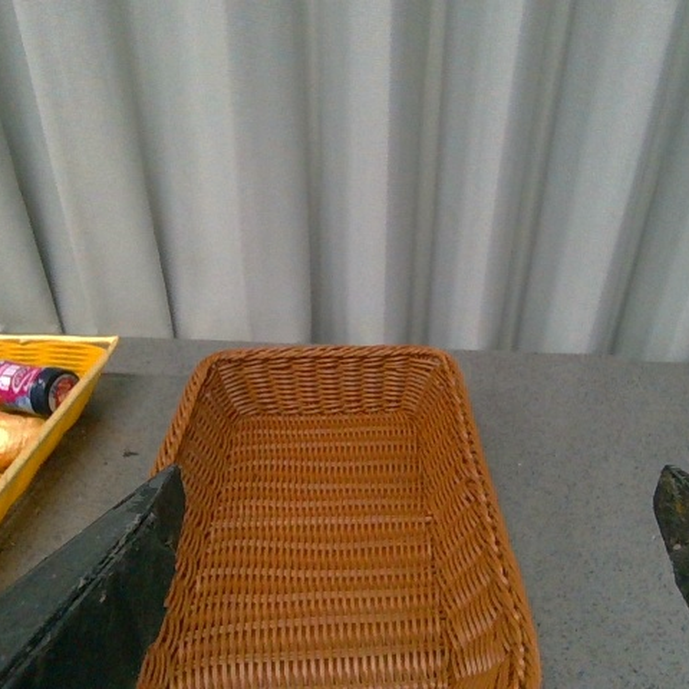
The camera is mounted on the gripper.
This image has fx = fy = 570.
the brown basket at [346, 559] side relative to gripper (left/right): Left
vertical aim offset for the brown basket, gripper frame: 0.260 meters down
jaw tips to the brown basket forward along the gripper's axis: 0.201 meters
